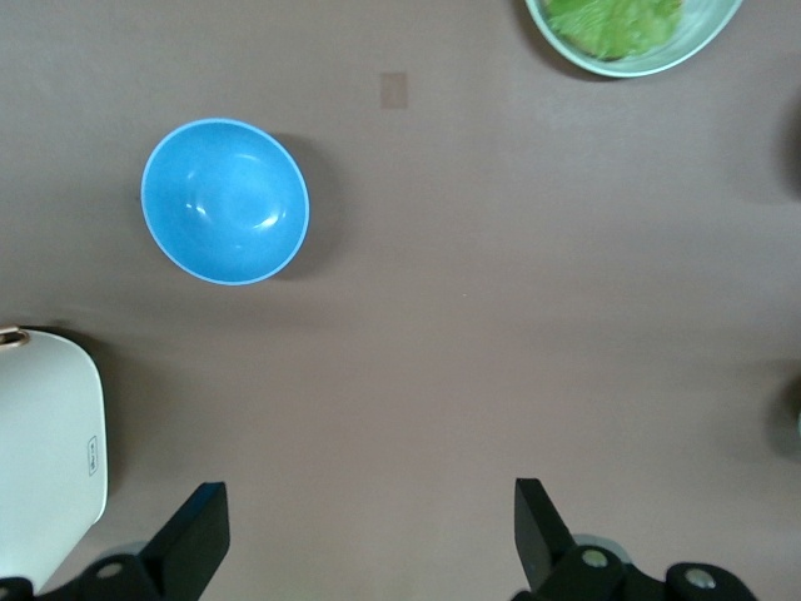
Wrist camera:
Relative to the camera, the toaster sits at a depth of 40.2 centimeters.
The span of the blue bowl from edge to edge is 13.3 centimeters.
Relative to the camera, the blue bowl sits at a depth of 43.6 centimeters.
